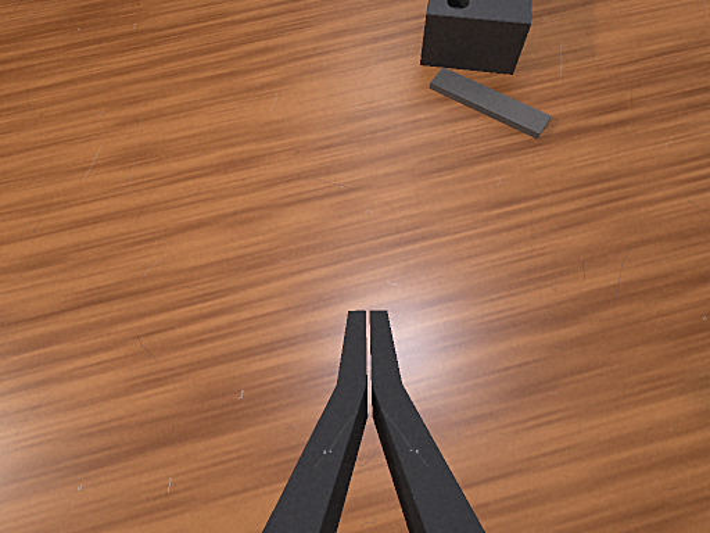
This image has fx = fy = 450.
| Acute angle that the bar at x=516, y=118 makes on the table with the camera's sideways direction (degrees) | 35 deg |
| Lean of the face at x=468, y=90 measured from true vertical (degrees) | 89 deg |
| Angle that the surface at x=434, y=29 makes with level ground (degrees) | 90 deg |
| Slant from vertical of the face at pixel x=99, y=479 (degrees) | 90 deg |
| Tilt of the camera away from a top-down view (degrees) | 24 deg |
